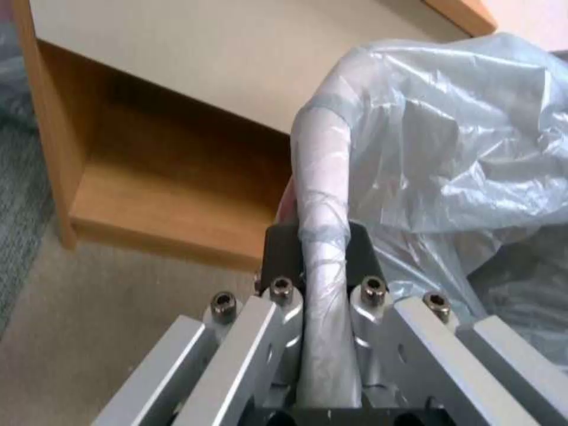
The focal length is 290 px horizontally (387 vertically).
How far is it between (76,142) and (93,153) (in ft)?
0.236

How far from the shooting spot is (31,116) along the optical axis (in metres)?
0.473

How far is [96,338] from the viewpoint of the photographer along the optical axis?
409 millimetres

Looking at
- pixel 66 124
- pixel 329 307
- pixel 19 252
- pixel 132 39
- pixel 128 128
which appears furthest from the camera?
pixel 128 128

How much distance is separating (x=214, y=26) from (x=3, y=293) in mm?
405

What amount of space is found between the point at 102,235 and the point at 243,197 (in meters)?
0.234

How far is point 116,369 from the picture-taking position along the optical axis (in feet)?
1.327

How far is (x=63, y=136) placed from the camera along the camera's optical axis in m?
0.342

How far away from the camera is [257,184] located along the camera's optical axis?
1.878 feet

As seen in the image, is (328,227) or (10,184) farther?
(10,184)

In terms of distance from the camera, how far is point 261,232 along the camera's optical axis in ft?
1.730

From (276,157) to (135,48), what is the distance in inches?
15.37

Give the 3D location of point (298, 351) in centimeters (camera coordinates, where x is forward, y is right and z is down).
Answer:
(9.8, 0.5, 3.5)

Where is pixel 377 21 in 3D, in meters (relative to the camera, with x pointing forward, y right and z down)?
(0.251, 0.082, -0.126)

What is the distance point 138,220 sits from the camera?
437mm

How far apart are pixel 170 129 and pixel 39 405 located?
0.361m

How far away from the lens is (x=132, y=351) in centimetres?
42.2

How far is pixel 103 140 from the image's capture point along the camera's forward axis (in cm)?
46.9

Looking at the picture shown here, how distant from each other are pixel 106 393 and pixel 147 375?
40.8cm

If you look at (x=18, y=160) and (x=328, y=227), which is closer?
(x=328, y=227)

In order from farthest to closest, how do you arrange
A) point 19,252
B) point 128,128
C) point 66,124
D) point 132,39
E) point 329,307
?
point 128,128
point 19,252
point 66,124
point 132,39
point 329,307

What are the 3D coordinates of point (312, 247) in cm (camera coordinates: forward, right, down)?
(10.9, 1.0, 1.0)

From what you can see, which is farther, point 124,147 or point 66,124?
point 124,147
